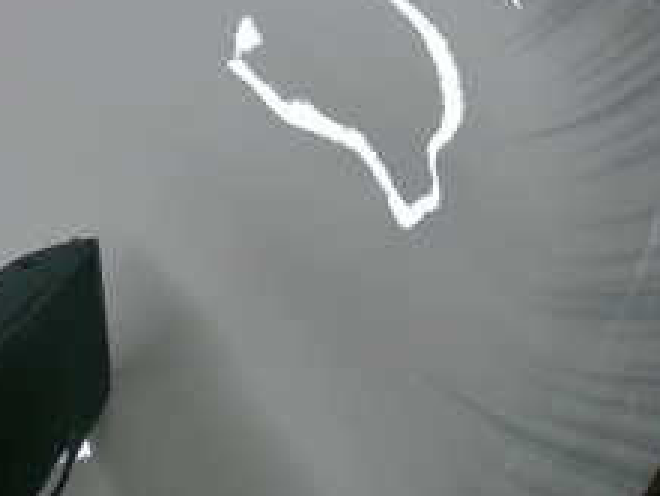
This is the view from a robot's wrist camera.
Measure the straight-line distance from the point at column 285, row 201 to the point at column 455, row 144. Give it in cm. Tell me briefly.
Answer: ~3.1 centimeters
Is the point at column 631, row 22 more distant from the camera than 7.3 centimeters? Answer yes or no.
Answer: Yes
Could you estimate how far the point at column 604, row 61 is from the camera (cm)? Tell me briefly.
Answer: Looks like 10.1 centimeters.
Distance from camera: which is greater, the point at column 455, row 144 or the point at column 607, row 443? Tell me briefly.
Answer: That would be the point at column 455, row 144.
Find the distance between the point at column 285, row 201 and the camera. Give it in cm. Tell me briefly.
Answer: Approximately 11.3 centimeters.
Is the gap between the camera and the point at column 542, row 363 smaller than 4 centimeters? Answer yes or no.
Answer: No
